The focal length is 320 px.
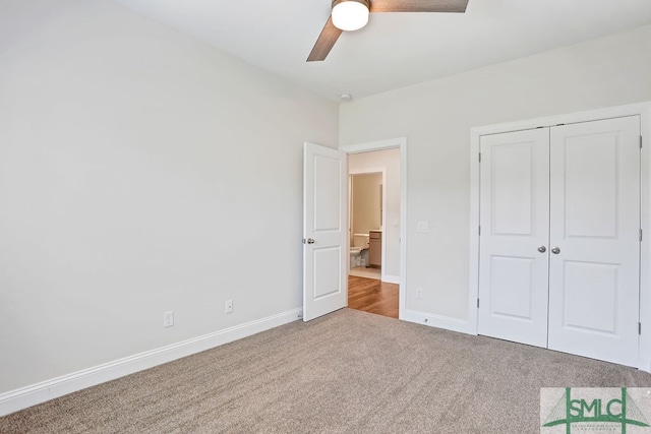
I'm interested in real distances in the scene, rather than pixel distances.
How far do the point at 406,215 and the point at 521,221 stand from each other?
44.9 inches

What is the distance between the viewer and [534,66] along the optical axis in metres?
2.93

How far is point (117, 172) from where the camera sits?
7.63 ft

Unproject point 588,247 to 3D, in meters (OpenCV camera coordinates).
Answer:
(2.23, 0.26, 2.71)

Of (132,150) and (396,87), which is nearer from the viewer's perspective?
(132,150)

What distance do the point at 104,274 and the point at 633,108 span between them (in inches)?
166

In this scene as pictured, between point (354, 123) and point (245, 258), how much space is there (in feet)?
7.34

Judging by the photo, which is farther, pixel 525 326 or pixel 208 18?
pixel 525 326

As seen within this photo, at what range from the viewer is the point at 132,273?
2.41 meters

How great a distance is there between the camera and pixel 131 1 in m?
2.27

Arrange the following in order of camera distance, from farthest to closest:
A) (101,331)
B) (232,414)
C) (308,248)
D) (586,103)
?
(308,248) > (586,103) > (101,331) > (232,414)

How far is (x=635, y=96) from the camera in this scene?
2.53 metres

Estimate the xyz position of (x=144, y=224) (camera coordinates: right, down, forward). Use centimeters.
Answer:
(-140, 6, 247)

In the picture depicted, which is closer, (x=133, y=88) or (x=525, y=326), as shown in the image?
(x=133, y=88)

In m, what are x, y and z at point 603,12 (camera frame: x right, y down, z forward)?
(2.02, -1.48, 2.32)

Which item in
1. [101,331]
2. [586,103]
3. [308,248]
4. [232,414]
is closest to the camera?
[232,414]

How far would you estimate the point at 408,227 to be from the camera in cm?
368

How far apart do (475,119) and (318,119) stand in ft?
5.86

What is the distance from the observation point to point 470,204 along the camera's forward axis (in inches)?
128

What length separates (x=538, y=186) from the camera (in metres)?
2.92

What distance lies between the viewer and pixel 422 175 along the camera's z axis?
359cm

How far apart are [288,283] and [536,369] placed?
94.6 inches

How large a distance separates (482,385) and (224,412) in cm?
173
